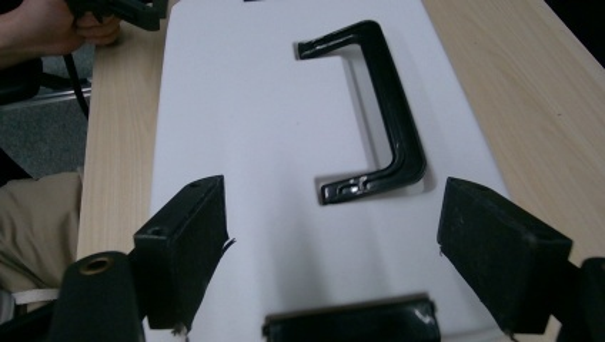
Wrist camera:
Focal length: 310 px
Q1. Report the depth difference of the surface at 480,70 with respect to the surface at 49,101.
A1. -823 millimeters

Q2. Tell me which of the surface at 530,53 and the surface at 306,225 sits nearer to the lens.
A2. the surface at 306,225

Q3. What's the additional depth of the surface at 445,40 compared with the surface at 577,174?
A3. 80 millimeters

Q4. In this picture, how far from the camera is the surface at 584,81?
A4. 348 millimeters

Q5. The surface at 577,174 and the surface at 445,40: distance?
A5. 205 millimeters

